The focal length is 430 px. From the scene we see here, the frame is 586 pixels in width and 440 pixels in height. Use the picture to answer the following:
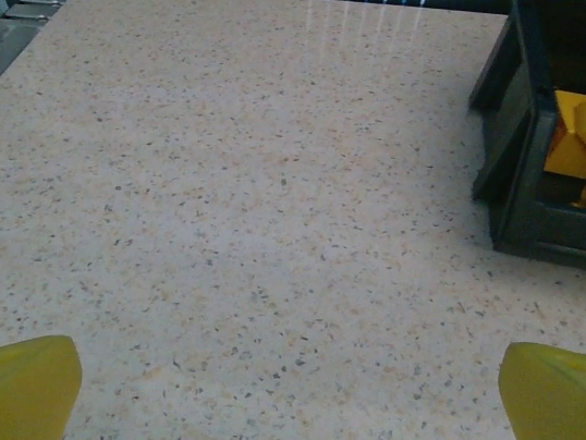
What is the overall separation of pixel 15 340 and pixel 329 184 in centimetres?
18.2

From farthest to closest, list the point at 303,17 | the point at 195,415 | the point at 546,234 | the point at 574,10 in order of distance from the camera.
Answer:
the point at 303,17 → the point at 574,10 → the point at 546,234 → the point at 195,415

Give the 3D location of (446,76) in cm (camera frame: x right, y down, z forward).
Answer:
(12.3, -11.5, 33.9)

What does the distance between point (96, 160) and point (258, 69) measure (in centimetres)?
14.4

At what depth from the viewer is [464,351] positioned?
202 millimetres

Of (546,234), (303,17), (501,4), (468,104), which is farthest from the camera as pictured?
(501,4)

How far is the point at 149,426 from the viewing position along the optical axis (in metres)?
0.174

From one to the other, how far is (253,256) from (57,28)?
0.289m

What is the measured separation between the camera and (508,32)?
25.9cm

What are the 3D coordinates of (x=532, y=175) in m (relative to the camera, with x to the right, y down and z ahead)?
(0.109, -0.020, 0.195)

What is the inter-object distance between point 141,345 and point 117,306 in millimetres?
25

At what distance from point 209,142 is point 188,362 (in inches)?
5.69

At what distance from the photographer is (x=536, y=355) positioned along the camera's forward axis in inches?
3.26

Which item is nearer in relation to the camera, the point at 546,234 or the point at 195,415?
the point at 195,415

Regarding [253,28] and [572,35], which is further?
[253,28]

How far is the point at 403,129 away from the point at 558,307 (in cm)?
14.5

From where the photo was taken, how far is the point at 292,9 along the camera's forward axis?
0.393 m

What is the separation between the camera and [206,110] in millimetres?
297

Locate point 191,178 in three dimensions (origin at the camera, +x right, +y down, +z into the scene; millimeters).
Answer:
(-63, -26, 258)

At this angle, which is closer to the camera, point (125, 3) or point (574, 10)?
point (574, 10)

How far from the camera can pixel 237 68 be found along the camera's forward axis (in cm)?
33.0

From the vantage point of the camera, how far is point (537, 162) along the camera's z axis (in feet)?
0.634

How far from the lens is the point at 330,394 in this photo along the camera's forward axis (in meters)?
0.187
